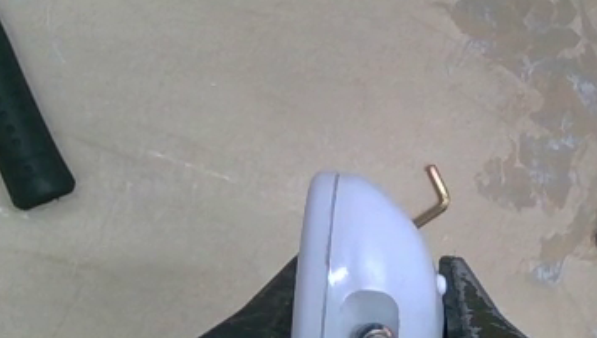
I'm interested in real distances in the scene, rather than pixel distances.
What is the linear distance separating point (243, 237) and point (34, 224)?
0.250 ft

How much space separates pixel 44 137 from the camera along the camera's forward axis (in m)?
0.268

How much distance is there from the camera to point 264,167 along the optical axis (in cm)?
30.8

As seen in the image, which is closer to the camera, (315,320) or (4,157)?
(315,320)

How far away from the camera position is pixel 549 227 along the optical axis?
359mm

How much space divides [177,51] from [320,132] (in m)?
0.068

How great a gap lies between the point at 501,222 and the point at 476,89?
67mm

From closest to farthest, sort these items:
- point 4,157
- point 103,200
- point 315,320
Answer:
1. point 315,320
2. point 4,157
3. point 103,200

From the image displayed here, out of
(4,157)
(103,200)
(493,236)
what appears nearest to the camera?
(4,157)

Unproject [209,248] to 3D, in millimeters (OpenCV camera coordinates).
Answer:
(-34, 31, 298)

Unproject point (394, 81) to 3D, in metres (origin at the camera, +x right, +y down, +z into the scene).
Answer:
(0.045, -0.041, 0.332)

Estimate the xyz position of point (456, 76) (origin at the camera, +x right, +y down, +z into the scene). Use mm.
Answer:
(78, -45, 344)

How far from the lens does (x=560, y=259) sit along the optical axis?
360mm

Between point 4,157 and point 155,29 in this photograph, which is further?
point 155,29

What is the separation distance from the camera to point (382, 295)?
107 mm

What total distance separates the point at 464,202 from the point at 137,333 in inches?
6.16

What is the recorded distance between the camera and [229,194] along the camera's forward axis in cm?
30.2

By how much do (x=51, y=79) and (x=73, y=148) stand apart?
0.086 ft

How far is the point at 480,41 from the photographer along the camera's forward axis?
350 mm

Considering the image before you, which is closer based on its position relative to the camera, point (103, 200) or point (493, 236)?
point (103, 200)

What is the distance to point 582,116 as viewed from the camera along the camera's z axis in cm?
37.1

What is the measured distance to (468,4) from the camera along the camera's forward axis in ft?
1.147

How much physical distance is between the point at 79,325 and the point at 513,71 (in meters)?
0.229
